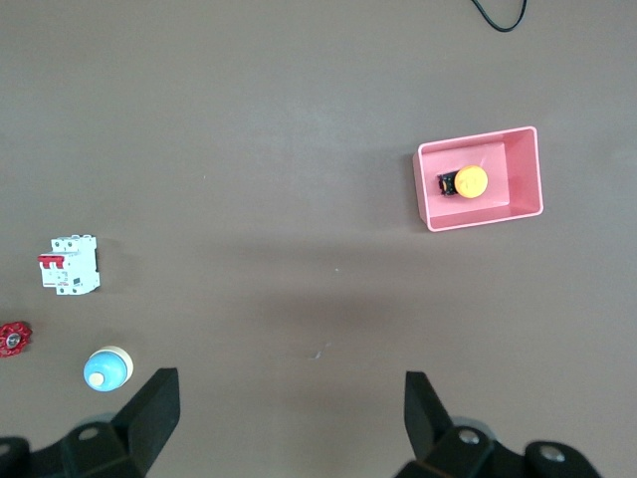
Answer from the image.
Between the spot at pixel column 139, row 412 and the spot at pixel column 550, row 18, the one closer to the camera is the spot at pixel column 139, row 412.
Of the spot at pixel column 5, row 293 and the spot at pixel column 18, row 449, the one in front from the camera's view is the spot at pixel column 18, row 449.
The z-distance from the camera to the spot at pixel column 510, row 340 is fifty-seven centimetres.
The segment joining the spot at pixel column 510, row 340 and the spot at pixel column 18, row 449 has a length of sixty-one centimetres.
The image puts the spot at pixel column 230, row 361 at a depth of fifty-eight centimetres.
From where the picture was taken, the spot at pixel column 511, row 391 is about fifty-nine centimetres away.
